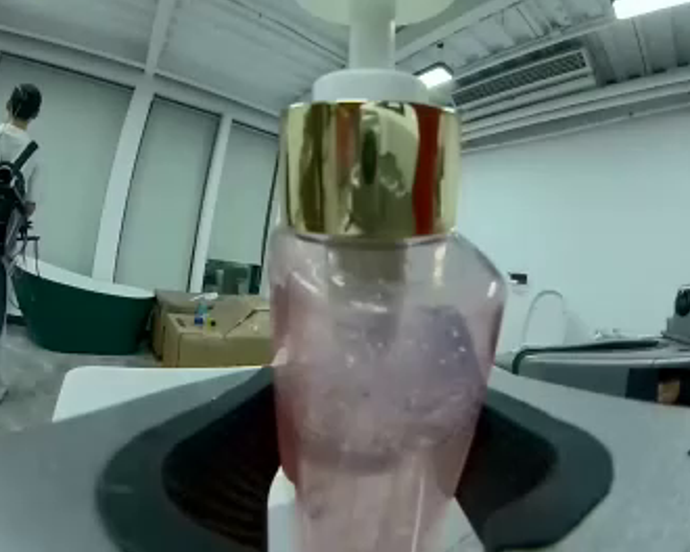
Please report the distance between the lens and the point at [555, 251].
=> From the lens, the point at [555, 251] is about 2.72 m away.
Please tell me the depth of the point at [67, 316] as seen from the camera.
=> The point at [67, 316] sits 2.07 m from the camera.
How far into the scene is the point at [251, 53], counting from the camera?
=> Seen from the camera, the point at [251, 53] lies at a depth of 2.59 m.
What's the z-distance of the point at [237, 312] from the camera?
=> The distance between the camera and the point at [237, 312] comes out to 2.34 m.
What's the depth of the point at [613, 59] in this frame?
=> The distance between the camera and the point at [613, 59] comes out to 1.86 m.
